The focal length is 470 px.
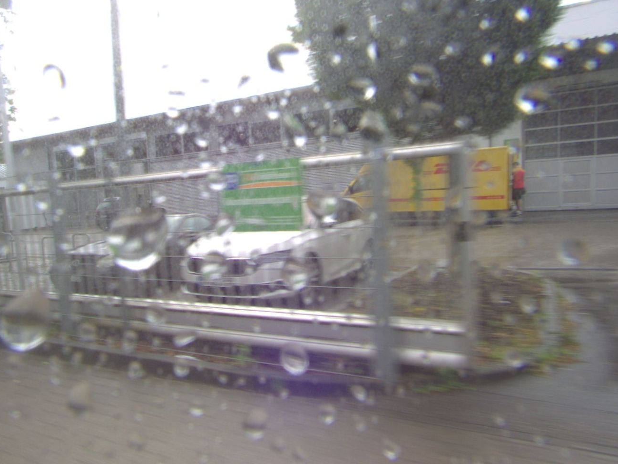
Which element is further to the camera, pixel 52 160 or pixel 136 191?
pixel 52 160

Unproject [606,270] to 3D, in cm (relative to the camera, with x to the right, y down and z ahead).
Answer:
(505, 64, 864)

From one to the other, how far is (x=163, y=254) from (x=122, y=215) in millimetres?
756

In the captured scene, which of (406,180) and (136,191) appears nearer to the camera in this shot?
(406,180)

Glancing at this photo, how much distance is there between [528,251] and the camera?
11.0 metres

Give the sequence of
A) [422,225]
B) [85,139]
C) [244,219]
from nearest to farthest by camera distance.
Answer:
1. [422,225]
2. [244,219]
3. [85,139]

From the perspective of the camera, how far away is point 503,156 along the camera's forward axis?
662 inches

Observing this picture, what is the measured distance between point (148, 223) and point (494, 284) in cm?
472

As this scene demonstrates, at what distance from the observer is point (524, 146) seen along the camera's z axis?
21612 mm

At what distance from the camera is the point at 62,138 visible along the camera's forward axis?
3316 cm

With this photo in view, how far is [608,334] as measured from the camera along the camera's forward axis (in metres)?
4.70

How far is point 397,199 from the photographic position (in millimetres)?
3256

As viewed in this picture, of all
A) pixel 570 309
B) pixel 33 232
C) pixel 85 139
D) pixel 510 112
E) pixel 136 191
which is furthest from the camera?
pixel 85 139

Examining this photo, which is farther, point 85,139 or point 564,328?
point 85,139

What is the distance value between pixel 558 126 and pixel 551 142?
2.32 feet

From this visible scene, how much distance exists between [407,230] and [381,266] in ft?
1.23

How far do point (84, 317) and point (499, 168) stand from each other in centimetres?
1540

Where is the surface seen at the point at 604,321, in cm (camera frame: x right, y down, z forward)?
(297, 88, 511)

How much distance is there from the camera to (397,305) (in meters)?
3.21

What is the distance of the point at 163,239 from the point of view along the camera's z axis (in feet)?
13.9

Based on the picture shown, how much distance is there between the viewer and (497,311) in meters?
5.13

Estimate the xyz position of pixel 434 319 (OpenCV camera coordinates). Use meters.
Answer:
(1.21, 0.83, 4.76)

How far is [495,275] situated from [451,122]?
103 inches
